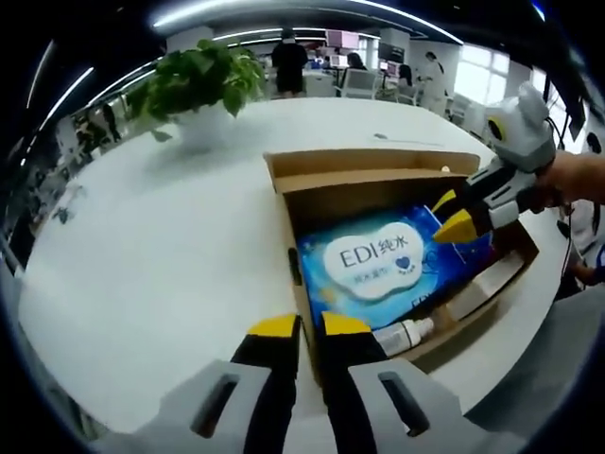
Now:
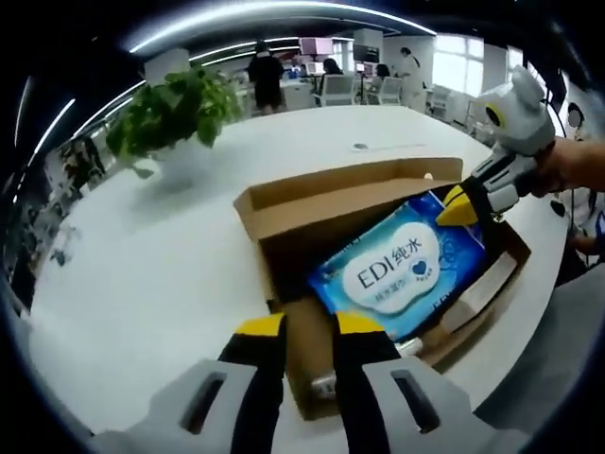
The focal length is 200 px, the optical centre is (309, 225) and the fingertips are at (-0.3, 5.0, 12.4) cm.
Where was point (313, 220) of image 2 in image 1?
[341, 181]
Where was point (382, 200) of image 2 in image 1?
[406, 176]
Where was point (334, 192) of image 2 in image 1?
[355, 170]
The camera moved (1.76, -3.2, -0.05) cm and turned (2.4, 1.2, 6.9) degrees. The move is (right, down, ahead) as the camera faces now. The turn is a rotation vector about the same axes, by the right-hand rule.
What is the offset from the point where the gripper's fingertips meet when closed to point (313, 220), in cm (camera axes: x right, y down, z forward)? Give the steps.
In image 1: (341, 181)
Lens distortion: small
Without the rotation = (341, 181) rotated by (-2.4, -1.2, -6.9) degrees = (332, 187)
Shift in y = 187 - 220 = -33 px
Pixels from centre = 187 - 225 = -38 px
Depth = (focal length * move down - pixels from centre * move ahead) / shift = (200 * (-3.2) - (-38) * (-0.05)) / (-33) = (-640 - 1.9) / (-33) = -641.9 / (-33) = 19.5 cm
Right of the camera = (x - centre x) * depth / focal length = (313 - 309) * 19.5 / 200 = 0.4 cm
Down from the camera = (y - centre y) * depth / focal length = (220 - 225) * 19.5 / 200 = -0.5 cm
From the fingertips = (right, down, depth) - fingertips = (0.4, -0.5, 19.5) - (-0.3, 5.0, 12.4) = (0.7, -5.5, 7.1) cm
If I closed now, would that point be between the fingertips? no
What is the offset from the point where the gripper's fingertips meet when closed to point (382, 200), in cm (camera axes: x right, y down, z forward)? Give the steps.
In image 1: (406, 176)
Lens distortion: too large to triangulate
Depth by eye: about 21.1 cm
Right of the camera: about 8.1 cm
Down from the camera: about -2.9 cm
From the fingertips = (right, down, depth) - fingertips = (8.1, -2.9, 21.1) - (-0.3, 5.0, 12.4) = (8.4, -7.9, 8.7) cm
If I closed now, would that point be between the fingertips? no
